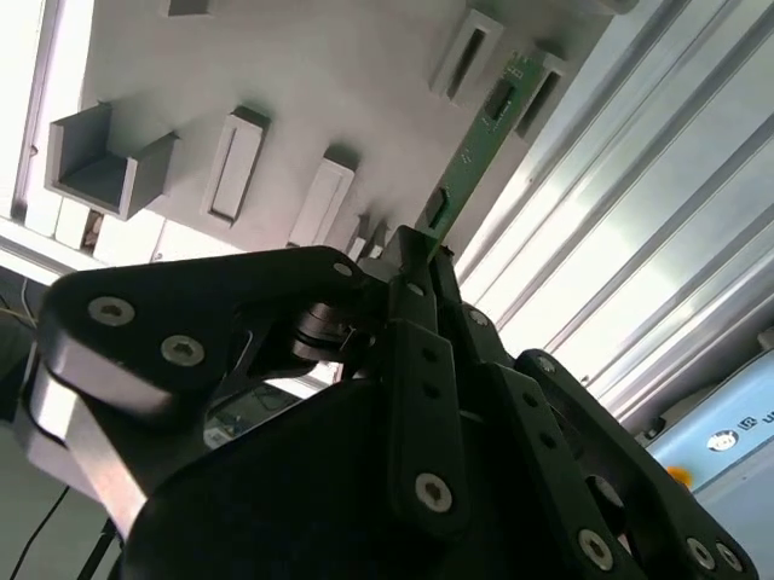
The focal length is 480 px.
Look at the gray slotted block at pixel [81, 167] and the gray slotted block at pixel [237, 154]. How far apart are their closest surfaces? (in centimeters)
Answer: 2.0
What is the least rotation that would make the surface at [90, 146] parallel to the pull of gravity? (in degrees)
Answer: 4
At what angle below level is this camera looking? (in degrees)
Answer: 58
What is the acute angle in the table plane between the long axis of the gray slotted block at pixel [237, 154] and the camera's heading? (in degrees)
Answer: 25
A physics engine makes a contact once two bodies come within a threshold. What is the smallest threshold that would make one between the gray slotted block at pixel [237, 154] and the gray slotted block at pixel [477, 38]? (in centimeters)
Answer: 7.7
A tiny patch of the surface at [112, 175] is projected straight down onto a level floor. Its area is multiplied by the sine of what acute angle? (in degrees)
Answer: 8
